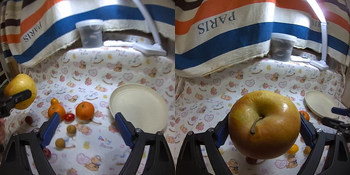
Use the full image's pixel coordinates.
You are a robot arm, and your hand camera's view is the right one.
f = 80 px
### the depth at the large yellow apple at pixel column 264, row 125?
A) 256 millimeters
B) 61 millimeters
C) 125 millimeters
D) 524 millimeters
B)

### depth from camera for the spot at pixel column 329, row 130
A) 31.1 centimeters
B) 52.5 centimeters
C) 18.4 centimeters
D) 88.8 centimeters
C)

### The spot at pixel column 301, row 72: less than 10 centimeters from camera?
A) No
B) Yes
A)

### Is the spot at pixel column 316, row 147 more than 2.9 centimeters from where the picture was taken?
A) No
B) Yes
B)

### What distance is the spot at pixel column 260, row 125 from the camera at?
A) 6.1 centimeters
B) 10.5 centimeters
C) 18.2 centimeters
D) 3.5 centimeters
A)

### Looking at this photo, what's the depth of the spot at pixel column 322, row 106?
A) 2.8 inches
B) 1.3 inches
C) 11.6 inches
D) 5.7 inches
C)

